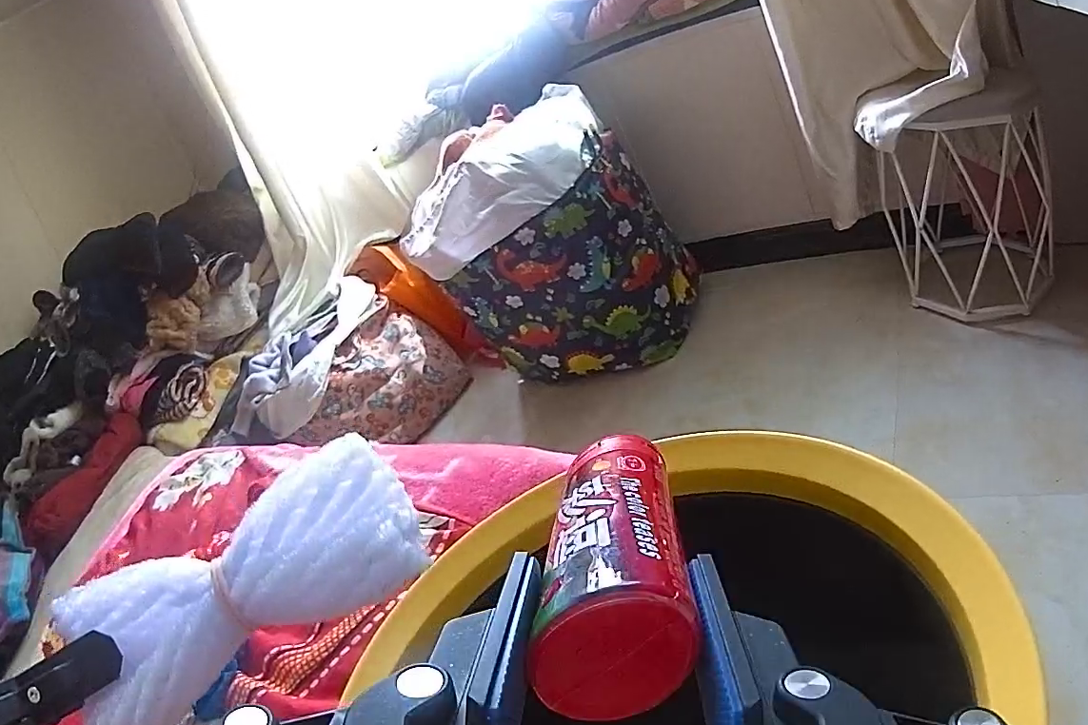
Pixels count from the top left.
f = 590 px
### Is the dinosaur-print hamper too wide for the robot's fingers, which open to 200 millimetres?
yes

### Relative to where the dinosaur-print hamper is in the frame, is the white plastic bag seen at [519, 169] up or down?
up

